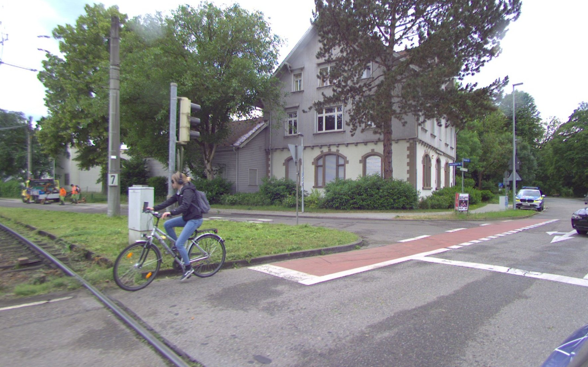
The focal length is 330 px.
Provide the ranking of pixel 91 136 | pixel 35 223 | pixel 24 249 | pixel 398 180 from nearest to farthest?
pixel 24 249 → pixel 35 223 → pixel 398 180 → pixel 91 136

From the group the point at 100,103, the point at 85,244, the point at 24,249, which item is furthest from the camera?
the point at 100,103

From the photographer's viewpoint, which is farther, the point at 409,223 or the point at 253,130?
the point at 253,130

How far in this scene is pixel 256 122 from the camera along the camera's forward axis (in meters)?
30.2

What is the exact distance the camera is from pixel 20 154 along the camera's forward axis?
4695cm

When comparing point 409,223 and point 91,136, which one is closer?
point 409,223

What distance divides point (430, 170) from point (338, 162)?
25.2 ft

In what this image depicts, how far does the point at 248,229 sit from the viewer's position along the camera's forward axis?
10539mm

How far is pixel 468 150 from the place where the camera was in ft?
140

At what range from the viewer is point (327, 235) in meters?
9.17

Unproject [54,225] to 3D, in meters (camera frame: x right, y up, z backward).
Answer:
(-9.09, -1.53, -12.76)

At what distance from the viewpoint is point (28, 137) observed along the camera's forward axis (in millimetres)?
42326

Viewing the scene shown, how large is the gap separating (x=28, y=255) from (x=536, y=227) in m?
16.3

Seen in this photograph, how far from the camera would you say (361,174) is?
2482cm

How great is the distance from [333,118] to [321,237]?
24.4 meters

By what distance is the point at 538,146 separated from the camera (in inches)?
2419

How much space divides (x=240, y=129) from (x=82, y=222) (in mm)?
18068

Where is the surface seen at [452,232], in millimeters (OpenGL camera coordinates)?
(5414, -1622, -11210)

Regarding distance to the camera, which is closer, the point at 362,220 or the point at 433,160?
the point at 362,220

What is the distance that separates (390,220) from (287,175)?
14141mm

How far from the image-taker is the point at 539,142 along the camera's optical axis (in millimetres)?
61728

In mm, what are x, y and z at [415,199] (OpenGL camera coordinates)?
(7497, -976, -20297)

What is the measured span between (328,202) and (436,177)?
1282 cm
